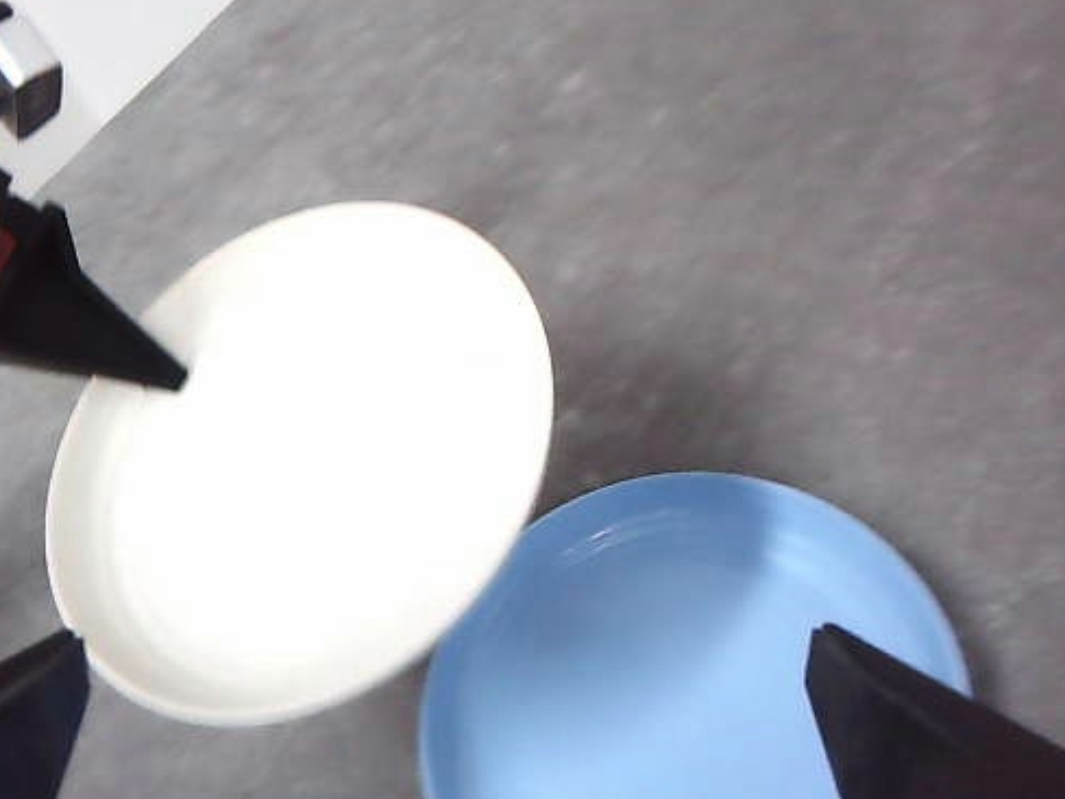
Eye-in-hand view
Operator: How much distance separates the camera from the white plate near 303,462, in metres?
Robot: Somewhere near 0.366 m.
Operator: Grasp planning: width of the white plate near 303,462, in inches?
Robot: It measures about 7.6 in.
